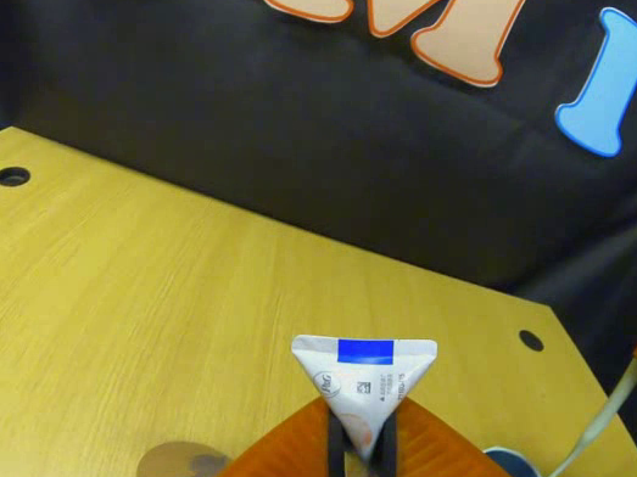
Input: I want to know how far point (128, 342) is from the camera. I need it in centimeters. Reply in plain English.
Output: 34 cm from the camera.
Input: I want to know how far point (548, 22) is from the camera. I need it in centimeters. Reply in plain English.
Output: 39 cm from the camera.
Input: I want to know how far point (590, 296) is from the camera. I need it in centimeters. Reply in plain English.
Output: 67 cm from the camera.
Input: I want to know how far point (309, 34) is from the camera. I need it in centimeters. Reply in plain English.
Output: 42 cm from the camera.
Input: I want to know how far point (515, 116) is from the camera. I need it in centimeters. Reply in plain English.
Output: 48 cm from the camera.
Input: I want to know how far point (141, 287) is from the camera. I need it in centimeters. Reply in plain English.
Output: 40 cm from the camera.
Input: Work out how far point (575, 331) is from the camera's viewpoint. I need it in centimeters. Reply in plain English.
Output: 71 cm from the camera.
